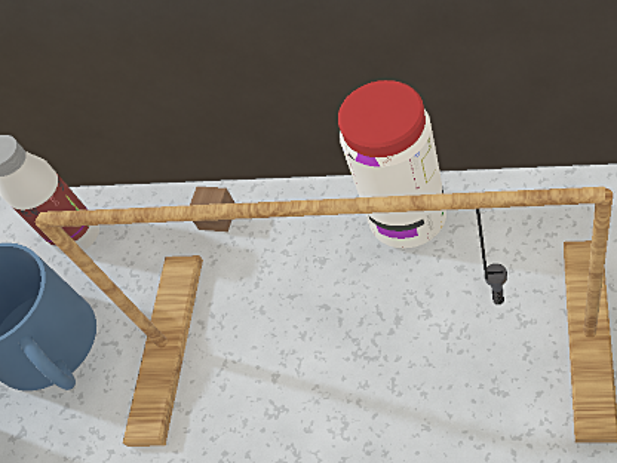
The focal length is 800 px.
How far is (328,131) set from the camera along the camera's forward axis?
37.17 inches

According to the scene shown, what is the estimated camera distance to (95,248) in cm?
73.2

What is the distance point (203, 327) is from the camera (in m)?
0.660

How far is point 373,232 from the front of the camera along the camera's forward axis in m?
0.658

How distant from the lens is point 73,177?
1093 mm

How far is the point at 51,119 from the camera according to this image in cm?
99.6

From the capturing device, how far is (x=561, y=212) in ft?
2.077

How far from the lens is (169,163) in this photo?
3.413 feet

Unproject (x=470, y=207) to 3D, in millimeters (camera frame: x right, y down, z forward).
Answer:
(90, -14, 437)

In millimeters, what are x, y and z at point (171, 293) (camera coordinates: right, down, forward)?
(-109, 50, 672)

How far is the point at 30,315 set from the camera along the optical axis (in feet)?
1.998
